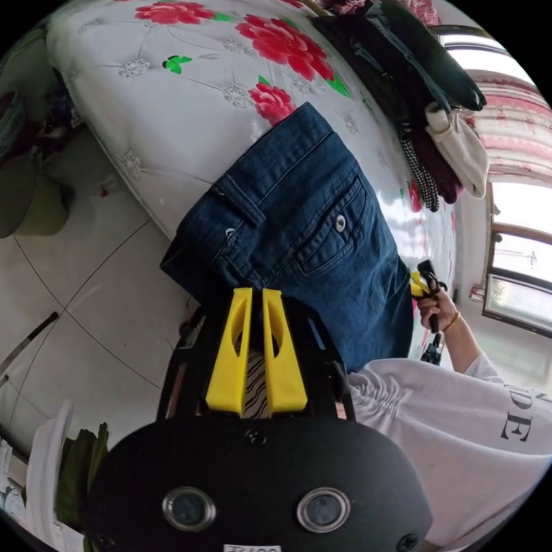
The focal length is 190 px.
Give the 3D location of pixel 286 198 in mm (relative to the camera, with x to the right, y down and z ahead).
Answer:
(12, -80, 189)

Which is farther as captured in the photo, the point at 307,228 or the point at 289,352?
the point at 307,228

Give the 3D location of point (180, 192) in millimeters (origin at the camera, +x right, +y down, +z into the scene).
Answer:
(-90, -81, 160)

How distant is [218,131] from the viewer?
0.158 m

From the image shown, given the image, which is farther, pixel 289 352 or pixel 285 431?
pixel 289 352

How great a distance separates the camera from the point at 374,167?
33.5cm

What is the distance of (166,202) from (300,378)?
19.0 cm

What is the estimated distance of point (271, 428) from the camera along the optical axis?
4.5cm

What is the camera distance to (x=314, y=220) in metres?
0.201

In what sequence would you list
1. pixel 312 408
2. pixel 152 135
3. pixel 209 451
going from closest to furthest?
1. pixel 209 451
2. pixel 312 408
3. pixel 152 135

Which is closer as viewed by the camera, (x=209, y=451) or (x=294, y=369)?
(x=209, y=451)

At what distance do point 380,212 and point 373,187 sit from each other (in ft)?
0.368

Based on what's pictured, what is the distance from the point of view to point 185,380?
0.202 feet

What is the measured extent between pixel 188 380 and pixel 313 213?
0.625 feet

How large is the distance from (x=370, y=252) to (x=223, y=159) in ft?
0.747

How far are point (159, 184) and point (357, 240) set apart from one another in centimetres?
23.8

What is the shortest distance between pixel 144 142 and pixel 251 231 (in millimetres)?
140

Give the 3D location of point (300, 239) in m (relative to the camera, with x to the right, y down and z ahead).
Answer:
(0.025, -0.038, 0.195)

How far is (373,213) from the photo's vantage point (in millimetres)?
253

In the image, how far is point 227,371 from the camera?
68 millimetres

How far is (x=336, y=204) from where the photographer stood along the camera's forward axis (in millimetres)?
212

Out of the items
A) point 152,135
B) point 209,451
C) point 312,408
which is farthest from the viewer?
point 152,135

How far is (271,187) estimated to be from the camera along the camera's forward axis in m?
0.183
